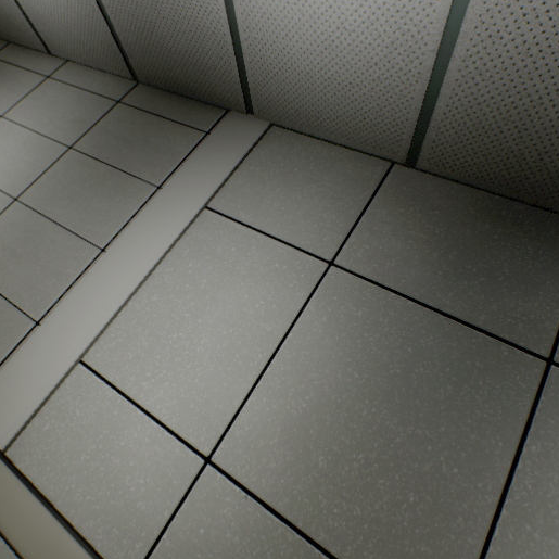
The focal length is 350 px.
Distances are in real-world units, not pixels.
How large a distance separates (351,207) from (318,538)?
1.42 m

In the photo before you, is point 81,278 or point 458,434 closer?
point 458,434

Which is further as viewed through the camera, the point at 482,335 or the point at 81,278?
the point at 81,278

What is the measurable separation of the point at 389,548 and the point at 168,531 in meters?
0.77

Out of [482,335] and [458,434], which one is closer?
[458,434]

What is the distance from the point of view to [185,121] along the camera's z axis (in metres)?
2.26

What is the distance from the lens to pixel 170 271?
1.74 meters

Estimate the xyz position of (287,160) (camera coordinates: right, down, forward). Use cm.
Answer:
(4, -68, 201)

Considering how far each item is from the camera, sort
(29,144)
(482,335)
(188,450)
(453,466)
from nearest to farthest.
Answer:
(453,466) → (188,450) → (482,335) → (29,144)

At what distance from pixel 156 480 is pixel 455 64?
76.9 inches

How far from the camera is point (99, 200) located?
6.61 feet

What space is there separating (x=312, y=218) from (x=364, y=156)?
1.62 feet

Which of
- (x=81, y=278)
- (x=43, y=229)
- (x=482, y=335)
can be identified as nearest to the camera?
(x=482, y=335)

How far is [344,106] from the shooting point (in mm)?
1781

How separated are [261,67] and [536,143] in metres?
1.31

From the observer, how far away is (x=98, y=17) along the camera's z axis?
86.0 inches

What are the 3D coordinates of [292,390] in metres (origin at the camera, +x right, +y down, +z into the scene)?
(0.05, 0.45, 1.41)

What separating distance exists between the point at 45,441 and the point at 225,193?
4.80 ft

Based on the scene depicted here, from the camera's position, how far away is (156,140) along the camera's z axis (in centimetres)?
221

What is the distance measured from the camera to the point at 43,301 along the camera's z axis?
5.64ft

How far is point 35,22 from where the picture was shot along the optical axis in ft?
8.44

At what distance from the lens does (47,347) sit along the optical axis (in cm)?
157

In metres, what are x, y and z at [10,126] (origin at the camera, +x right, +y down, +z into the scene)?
(-1.97, -1.11, 2.46)
